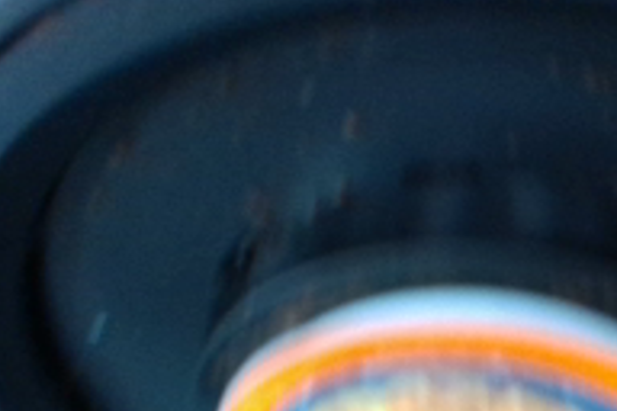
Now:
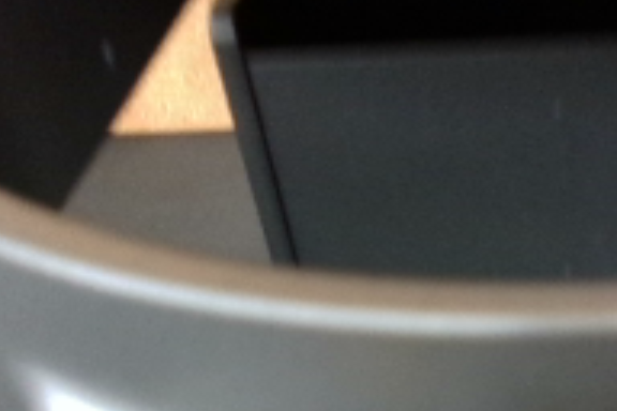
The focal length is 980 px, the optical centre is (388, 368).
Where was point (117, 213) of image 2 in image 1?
out of view
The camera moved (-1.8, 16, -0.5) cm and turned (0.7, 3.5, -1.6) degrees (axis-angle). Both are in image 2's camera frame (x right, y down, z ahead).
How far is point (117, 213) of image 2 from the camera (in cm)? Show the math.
Match in image 1: out of view, so can't triangulate
Depth by eye ~ 52.0 cm
